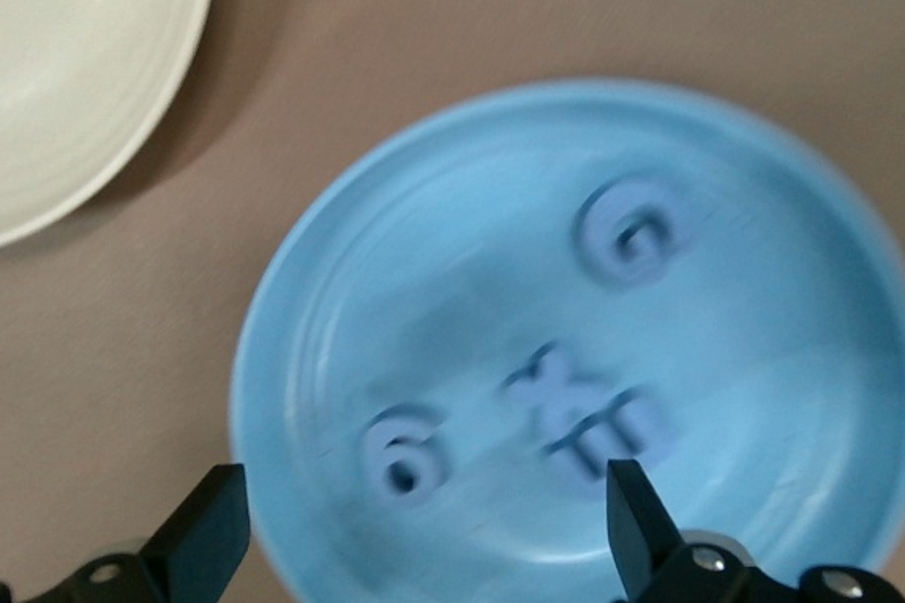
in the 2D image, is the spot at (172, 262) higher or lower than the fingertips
higher
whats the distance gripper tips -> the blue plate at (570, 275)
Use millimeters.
71
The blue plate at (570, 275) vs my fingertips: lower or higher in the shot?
higher
